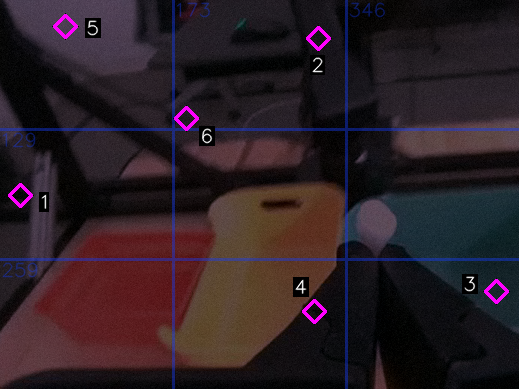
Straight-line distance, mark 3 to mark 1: 0.666 m.
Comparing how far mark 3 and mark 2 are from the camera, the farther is mark 2.
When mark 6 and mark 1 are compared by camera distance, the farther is mark 6.
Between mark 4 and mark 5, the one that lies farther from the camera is mark 5.
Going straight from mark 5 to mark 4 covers 3.512 m.
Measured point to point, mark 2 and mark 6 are 2.424 m apart.
